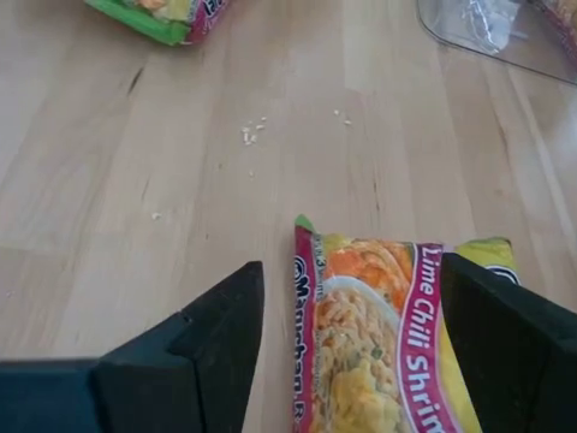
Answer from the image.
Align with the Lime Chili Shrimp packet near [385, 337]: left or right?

right

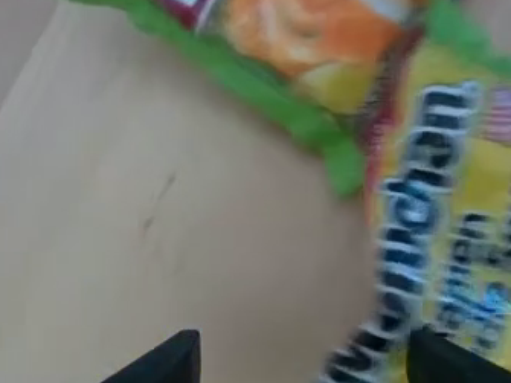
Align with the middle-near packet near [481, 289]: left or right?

right

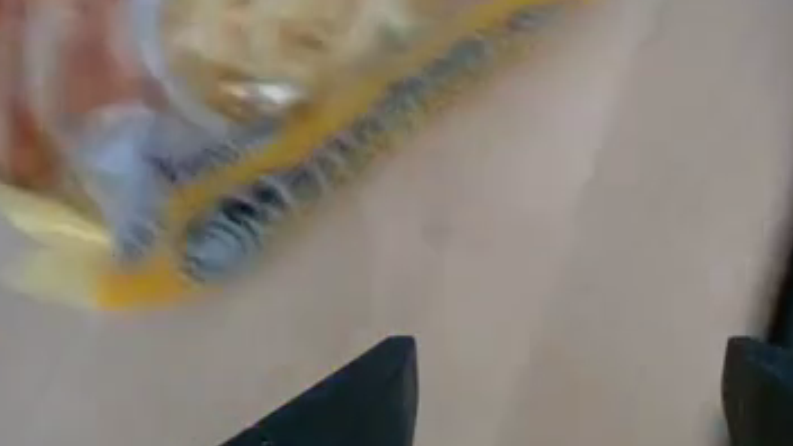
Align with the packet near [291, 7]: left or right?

left

